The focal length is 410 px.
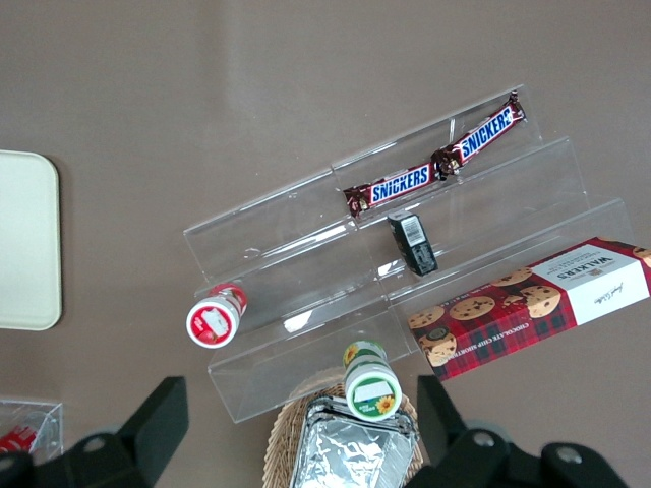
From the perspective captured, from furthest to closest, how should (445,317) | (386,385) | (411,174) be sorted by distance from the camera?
(411,174) → (445,317) → (386,385)

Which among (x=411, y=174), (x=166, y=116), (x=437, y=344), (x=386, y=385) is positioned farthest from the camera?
(x=166, y=116)

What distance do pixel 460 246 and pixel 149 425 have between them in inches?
21.13

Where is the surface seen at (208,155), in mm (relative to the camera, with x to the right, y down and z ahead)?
(-172, -120, 563)

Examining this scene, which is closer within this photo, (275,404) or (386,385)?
(386,385)

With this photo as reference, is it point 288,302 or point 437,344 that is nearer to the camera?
point 437,344

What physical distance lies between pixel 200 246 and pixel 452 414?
1.695ft

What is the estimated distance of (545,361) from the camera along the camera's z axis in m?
0.622

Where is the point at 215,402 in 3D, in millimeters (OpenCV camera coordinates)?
(-178, 247, 619)

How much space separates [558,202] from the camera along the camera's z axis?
0.584 metres

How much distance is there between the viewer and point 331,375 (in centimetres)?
52.2

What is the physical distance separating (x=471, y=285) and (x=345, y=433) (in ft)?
0.869

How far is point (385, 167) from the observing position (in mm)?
571

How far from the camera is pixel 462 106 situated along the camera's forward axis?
22.26 inches

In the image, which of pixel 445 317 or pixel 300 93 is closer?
pixel 445 317

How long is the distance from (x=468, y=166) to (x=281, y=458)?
491 mm

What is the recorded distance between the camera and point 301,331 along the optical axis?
21.19 inches

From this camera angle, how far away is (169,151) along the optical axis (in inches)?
22.07

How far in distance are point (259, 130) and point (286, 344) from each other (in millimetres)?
295

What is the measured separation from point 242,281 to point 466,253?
1.077 feet

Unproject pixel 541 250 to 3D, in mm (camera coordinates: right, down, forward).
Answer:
(282, 13, 545)

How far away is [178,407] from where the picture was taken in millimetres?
133

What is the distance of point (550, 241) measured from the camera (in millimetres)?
548
